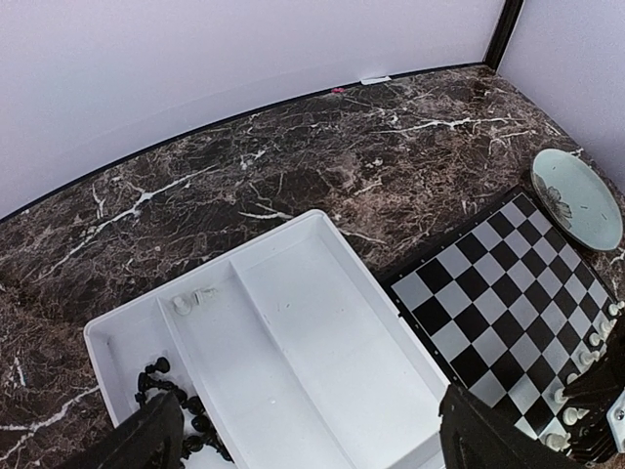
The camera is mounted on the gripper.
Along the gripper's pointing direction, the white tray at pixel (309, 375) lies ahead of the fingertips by 0.149 metres.
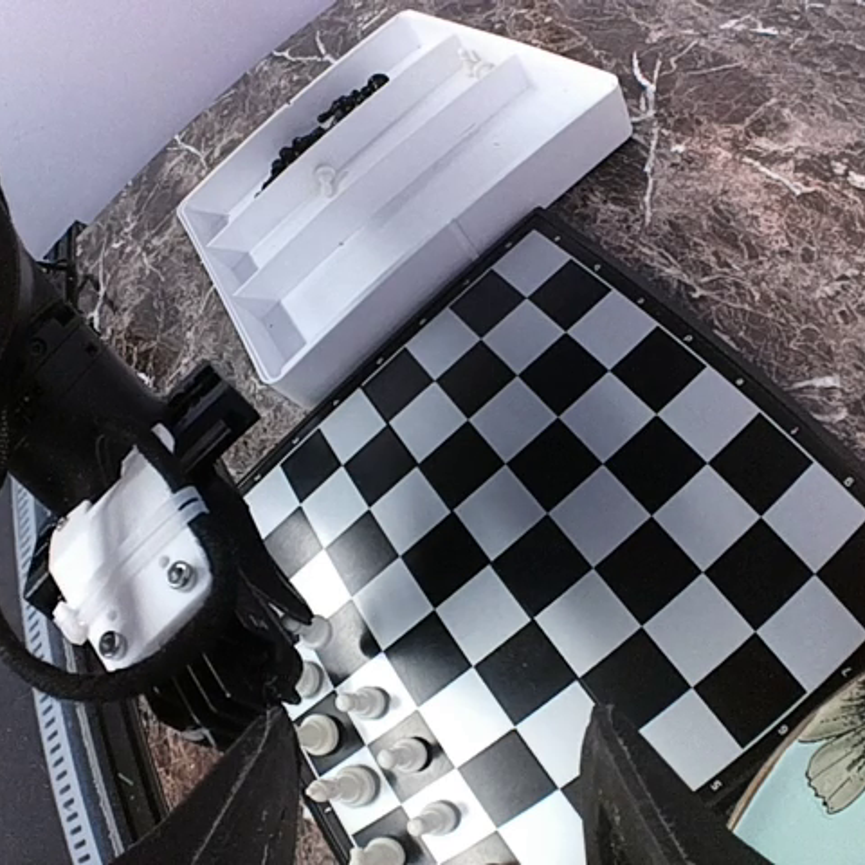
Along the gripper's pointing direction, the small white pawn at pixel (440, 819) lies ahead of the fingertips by 0.068 metres.
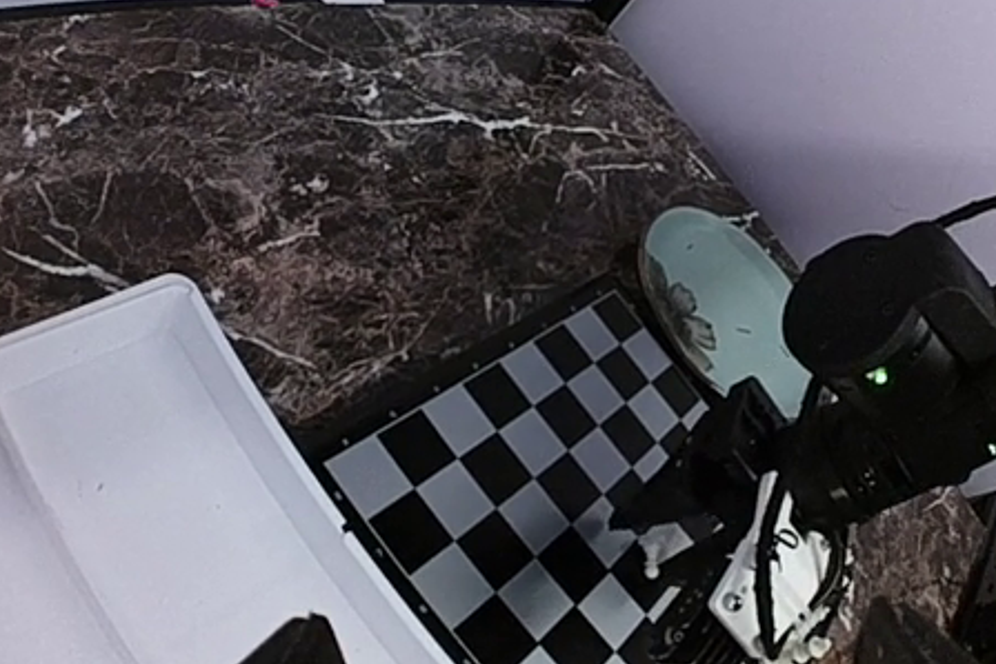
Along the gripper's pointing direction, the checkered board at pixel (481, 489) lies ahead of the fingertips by 0.225 metres.
